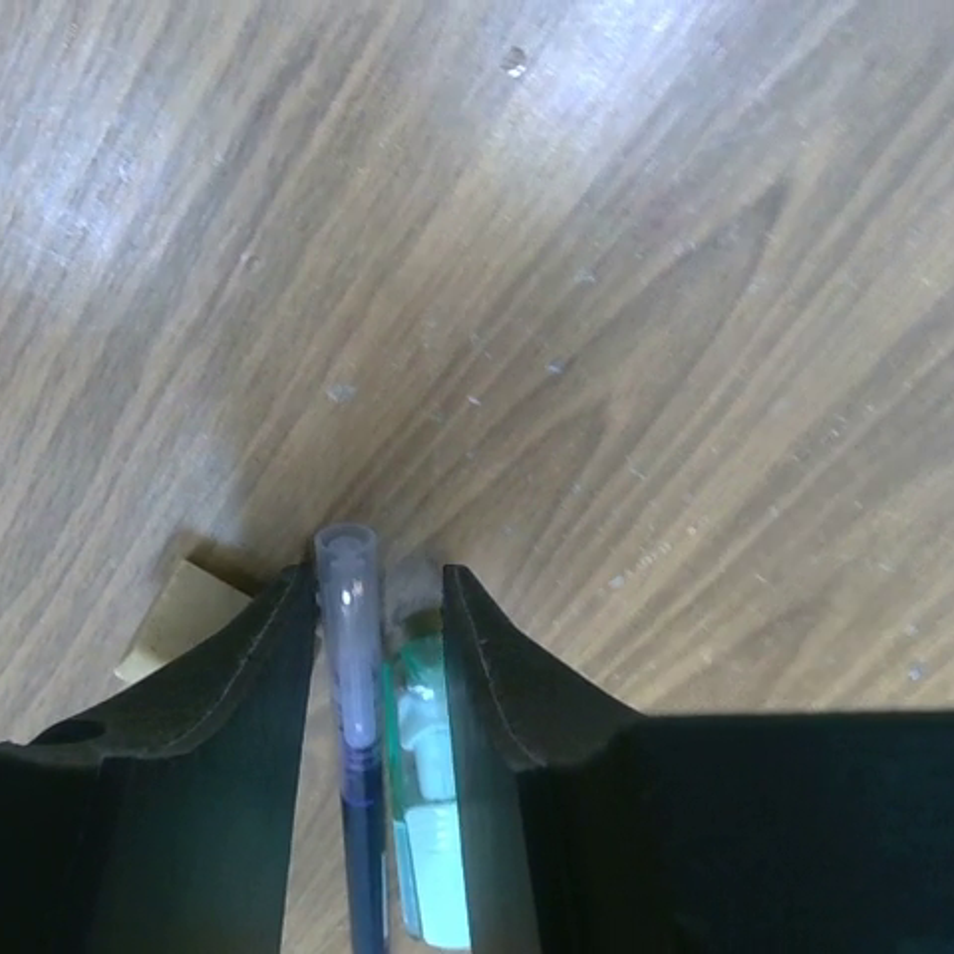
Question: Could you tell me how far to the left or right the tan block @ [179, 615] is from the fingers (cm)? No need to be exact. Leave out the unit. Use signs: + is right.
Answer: -4

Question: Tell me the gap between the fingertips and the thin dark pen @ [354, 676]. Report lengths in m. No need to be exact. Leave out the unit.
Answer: 0.02

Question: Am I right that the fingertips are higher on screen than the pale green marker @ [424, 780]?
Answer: yes

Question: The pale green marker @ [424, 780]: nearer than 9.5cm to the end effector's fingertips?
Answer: yes

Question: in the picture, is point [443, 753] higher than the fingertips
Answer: no

